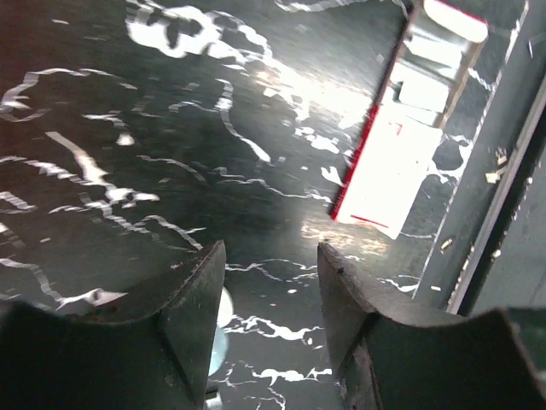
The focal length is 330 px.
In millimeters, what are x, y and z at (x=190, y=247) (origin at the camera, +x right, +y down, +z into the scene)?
(-50, 24, 200)

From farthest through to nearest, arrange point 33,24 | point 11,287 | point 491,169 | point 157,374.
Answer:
point 491,169 → point 11,287 → point 33,24 → point 157,374

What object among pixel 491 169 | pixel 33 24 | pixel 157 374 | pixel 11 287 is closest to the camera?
pixel 157 374

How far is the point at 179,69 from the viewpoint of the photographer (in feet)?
0.575

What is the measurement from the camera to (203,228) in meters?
0.198

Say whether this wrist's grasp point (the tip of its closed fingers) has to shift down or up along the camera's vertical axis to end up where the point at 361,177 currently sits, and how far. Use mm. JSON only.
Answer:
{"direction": "up", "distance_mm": 37}

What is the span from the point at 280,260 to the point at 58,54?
0.538 ft

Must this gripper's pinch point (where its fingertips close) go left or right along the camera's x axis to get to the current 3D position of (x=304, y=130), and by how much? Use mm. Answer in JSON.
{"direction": "right", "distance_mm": 19}

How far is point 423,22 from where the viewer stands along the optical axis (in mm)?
170

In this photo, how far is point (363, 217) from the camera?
193 millimetres

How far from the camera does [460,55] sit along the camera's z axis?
0.177m

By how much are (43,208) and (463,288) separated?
0.906ft

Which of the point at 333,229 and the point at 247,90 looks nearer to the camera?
the point at 247,90

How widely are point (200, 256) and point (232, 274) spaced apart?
85 mm

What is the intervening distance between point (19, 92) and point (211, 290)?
0.151m

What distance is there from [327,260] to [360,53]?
0.120 meters

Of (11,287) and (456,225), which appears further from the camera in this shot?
(456,225)

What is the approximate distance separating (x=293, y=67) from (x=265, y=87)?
0.060 ft

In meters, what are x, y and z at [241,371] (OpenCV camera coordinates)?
(-0.023, 0.111, 0.225)

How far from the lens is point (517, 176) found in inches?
8.40

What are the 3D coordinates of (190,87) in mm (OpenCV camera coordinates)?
(-45, -65, 178)

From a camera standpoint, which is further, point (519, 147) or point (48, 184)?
point (519, 147)

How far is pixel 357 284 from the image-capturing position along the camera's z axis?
96mm

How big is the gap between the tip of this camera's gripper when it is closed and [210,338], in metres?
0.045

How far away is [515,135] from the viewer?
0.214 m

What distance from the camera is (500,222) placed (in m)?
0.219

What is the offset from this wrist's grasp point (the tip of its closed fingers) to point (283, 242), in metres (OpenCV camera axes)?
(0.008, 0.001, 0.055)
